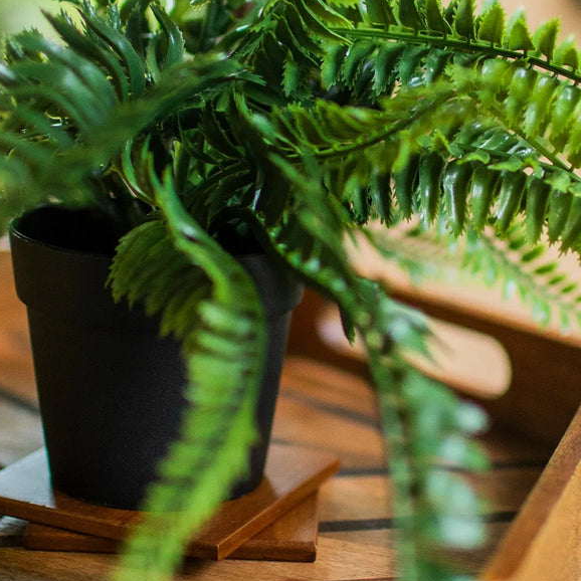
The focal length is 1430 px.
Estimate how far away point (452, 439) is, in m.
0.35
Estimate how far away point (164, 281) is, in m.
0.43
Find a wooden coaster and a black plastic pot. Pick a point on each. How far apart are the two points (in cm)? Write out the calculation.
Wooden coaster: at (114, 521), depth ~ 48.8 cm
Black plastic pot: at (118, 361), depth ~ 48.4 cm
Offset in the image plane ~ 5.5 cm
Depth offset = 48.8 - 48.4 = 0.4 cm
Total distance = sqrt(offset in the image plane**2 + depth offset**2) = sqrt(5.5**2 + 0.4**2) = 5.5 cm
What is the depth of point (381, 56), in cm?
48.1
